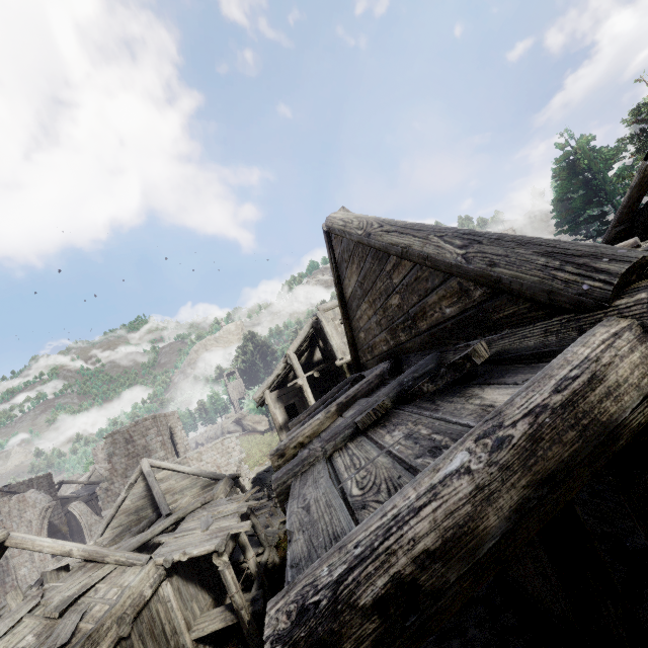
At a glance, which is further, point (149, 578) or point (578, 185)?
point (578, 185)

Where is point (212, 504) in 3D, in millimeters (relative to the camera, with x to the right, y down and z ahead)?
(-5520, 8916, 15984)

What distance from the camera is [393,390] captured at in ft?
12.0

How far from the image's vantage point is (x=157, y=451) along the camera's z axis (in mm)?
27922

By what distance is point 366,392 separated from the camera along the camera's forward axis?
5.37 metres

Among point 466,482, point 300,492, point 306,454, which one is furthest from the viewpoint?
point 306,454

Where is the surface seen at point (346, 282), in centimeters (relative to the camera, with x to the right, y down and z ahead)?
(48, -87, 685)

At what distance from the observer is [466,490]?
127 cm

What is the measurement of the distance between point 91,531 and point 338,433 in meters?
33.9

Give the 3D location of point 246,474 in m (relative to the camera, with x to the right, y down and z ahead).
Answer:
(-7.62, 14.79, 31.88)

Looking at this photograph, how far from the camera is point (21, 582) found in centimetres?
2544

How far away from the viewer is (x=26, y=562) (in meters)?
25.9

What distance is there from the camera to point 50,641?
8008mm

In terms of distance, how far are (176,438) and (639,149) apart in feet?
130

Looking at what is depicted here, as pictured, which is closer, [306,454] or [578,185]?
[306,454]

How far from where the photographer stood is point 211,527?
13.2 metres

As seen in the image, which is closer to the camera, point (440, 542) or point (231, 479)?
point (440, 542)

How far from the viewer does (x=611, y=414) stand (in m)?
1.35

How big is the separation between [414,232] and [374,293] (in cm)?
200

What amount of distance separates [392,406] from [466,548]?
235cm

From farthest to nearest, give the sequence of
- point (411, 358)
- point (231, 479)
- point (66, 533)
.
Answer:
point (66, 533)
point (231, 479)
point (411, 358)

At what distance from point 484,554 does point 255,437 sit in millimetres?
46544

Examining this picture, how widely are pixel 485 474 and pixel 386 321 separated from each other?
13.9 ft
